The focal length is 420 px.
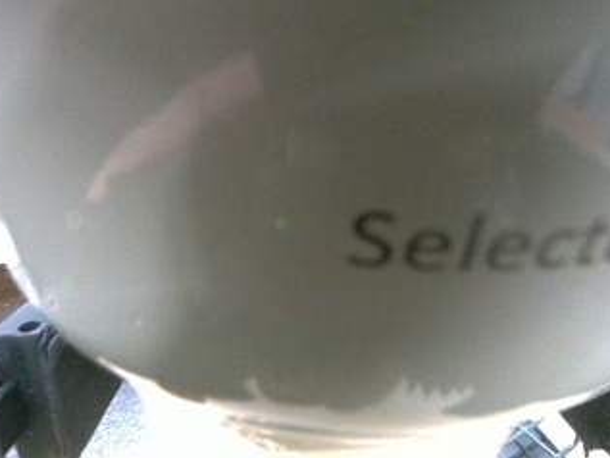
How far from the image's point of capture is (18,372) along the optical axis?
7.7 centimetres

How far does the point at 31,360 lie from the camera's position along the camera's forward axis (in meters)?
0.08

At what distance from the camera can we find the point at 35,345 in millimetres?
75

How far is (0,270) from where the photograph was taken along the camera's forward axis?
1520mm

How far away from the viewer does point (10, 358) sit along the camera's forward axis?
7.7cm
